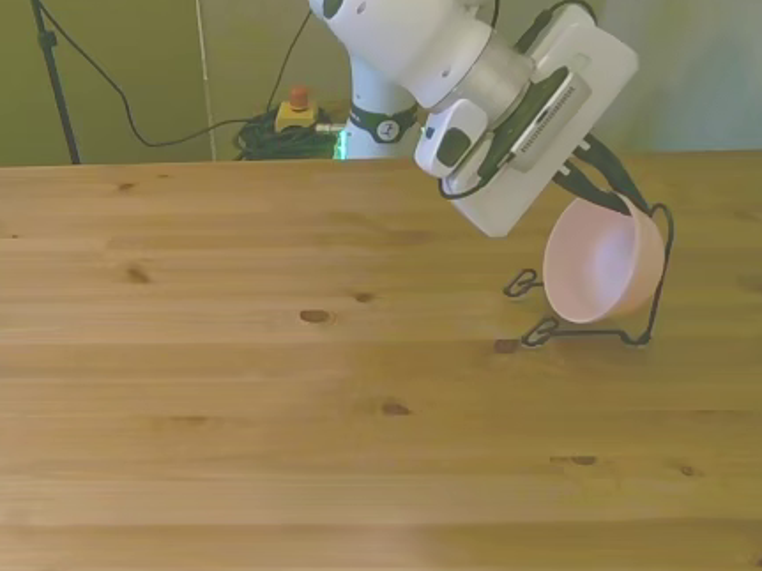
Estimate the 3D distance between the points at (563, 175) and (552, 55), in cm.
10.5
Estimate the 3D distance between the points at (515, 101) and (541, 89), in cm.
4.1
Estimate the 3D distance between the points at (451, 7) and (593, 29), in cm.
12.3
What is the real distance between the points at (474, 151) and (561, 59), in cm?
10.5
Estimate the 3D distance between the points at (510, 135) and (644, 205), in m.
0.140
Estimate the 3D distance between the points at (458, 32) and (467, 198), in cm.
14.0
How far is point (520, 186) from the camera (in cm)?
60.7
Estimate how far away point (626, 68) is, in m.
0.589
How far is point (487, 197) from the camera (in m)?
0.609
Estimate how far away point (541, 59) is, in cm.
58.7
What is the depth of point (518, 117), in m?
0.583
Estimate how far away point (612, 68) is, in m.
0.589
